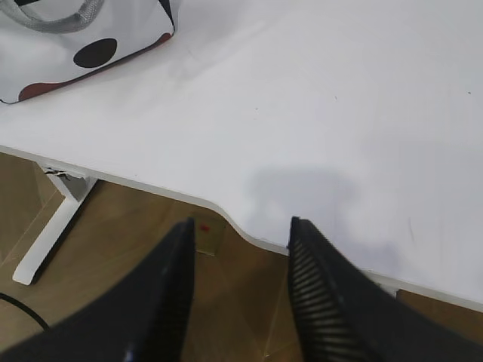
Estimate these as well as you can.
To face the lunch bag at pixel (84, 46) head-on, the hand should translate 17.1 cm left and 2.3 cm up.
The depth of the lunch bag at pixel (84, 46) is 42.6 cm.
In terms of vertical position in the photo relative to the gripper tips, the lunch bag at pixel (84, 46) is further up.
